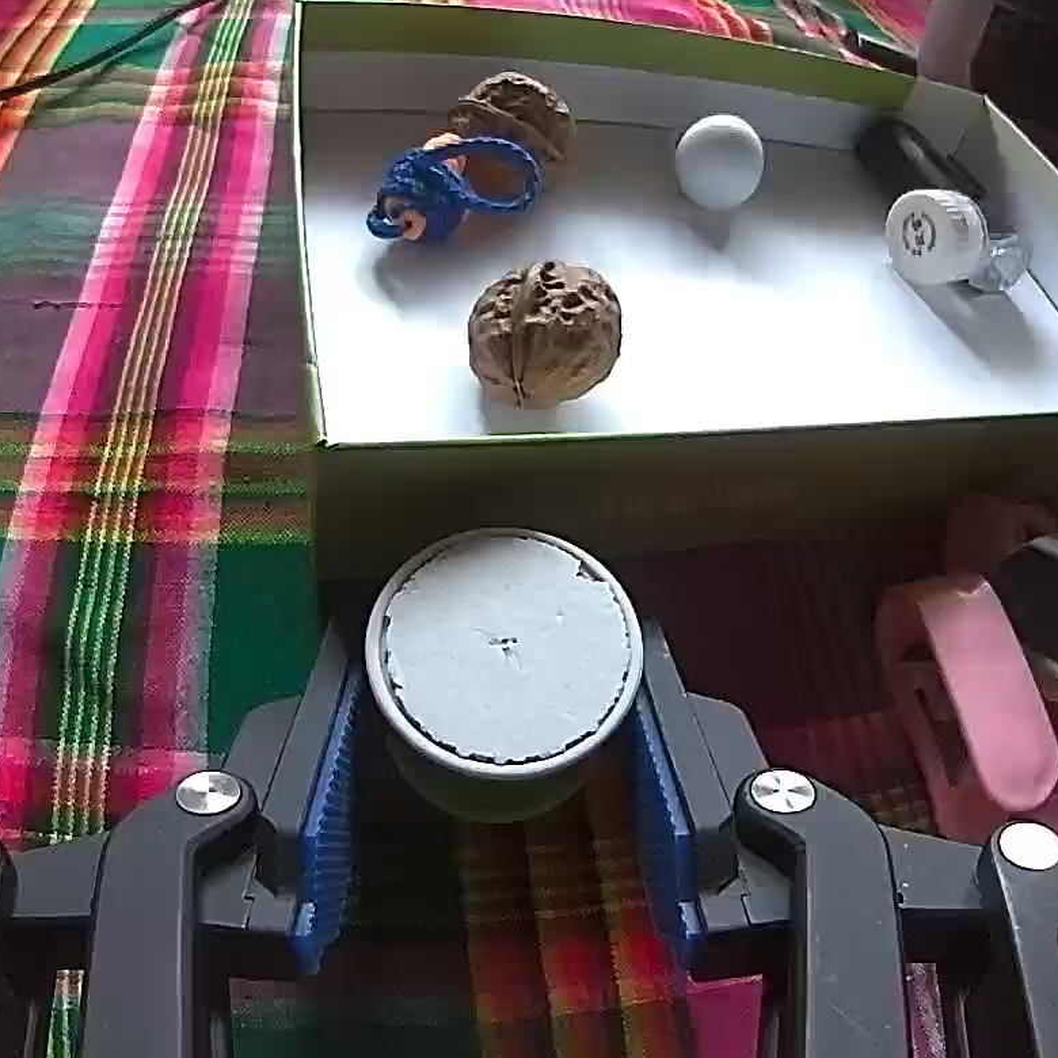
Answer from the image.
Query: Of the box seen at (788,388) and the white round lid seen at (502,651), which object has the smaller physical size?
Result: white round lid
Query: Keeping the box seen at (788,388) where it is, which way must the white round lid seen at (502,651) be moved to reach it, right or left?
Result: right
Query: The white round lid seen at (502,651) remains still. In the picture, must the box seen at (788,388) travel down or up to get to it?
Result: down
